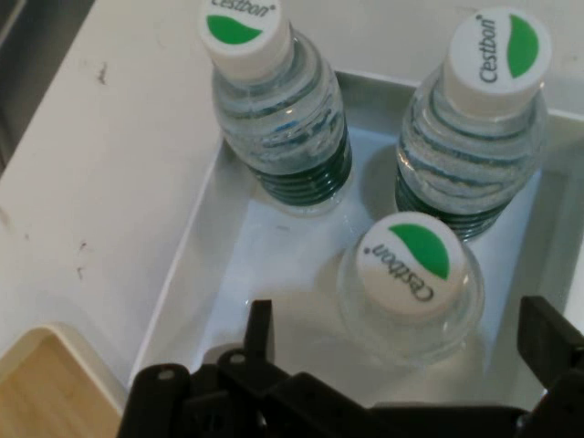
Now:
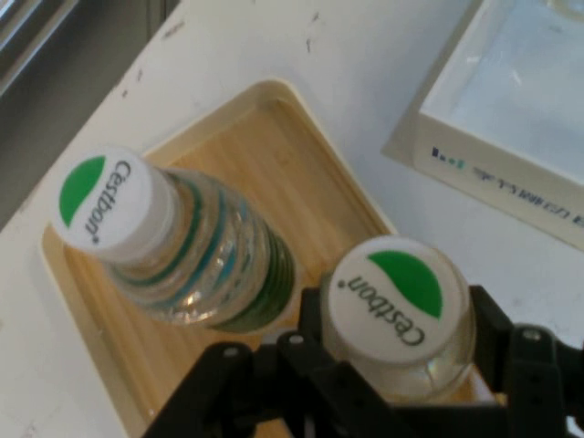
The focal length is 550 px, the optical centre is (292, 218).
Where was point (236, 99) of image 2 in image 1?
[15, 347]
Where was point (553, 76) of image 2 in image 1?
[288, 273]
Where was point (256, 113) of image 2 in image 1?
[41, 350]
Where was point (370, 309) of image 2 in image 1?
moved
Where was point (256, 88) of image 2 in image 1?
[31, 333]
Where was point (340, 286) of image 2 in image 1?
moved
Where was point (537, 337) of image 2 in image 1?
on the gripper
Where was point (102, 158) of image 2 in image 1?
out of view
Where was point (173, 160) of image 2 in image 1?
out of view
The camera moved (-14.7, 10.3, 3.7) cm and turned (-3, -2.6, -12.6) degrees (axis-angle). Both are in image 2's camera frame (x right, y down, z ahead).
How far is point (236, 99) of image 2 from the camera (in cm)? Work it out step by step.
Same point in image 1: (15, 347)
Lens distortion: small
With the camera's turn undone = (15, 347) rotated by (3, 2.6, 12.6) degrees = (30, 256)
Parallax in x = 30 − 236 = -206 px
Pixels from centre = 30 − 292 = -262 px
Depth = (focal length × move right − pixels from centre × move ahead) / parallax = (550 × (-14.7) − (-262) × 3.7) / (-206) = (-8085 − (-969.4)) / (-206) = -7115.6 / (-206) = 34.5 cm
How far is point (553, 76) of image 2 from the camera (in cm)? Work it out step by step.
Same point in image 1: (288, 273)
Lens distortion: small
With the camera's turn undone = (288, 273) rotated by (3, 2.6, 12.6) degrees = (304, 245)
Parallax in x = 304 − 553 = -249 px
Pixels from centre = 304 − 292 = 12 px
Depth = (focal length × move right − pixels from centre × move ahead) / parallax = (550 × (-14.7) − 12 × 3.7) / (-249) = (-8085 − 44.4) / (-249) = -8129.4 / (-249) = 32.6 cm
